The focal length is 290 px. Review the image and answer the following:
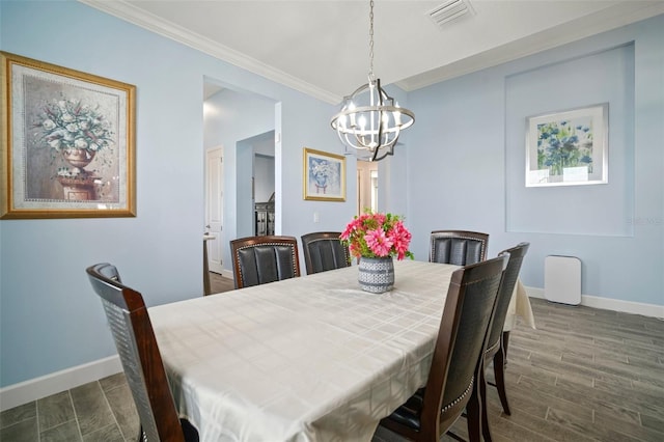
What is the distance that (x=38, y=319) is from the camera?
1830mm

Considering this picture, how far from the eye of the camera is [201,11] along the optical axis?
2.21m

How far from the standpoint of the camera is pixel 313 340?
94 centimetres

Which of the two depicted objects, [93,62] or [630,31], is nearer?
[93,62]

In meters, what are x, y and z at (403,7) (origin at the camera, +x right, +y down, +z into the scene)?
(0.53, -1.59, 2.15)

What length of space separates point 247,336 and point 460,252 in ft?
6.79

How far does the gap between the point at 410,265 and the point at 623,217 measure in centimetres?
298

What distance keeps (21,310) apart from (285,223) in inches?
83.8

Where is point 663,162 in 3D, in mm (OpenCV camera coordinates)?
(3556, -629, 3082)

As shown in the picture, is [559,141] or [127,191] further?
[559,141]

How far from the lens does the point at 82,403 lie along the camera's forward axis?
176 cm

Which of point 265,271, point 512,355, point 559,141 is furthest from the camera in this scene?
point 559,141

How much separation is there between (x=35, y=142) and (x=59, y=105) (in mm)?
290

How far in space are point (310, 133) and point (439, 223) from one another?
8.76 ft

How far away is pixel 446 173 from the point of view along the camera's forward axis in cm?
474

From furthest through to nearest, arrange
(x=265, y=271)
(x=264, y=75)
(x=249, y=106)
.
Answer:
(x=249, y=106), (x=264, y=75), (x=265, y=271)

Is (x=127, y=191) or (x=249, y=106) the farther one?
(x=249, y=106)

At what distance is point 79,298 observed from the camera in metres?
1.98

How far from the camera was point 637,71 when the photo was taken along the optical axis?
321 centimetres

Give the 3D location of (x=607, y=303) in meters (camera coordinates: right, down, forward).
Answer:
(3.27, 0.98, 3.41)

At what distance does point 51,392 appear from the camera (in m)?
1.84

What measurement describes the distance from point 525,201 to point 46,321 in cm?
514

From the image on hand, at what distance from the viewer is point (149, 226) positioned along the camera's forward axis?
7.50 ft
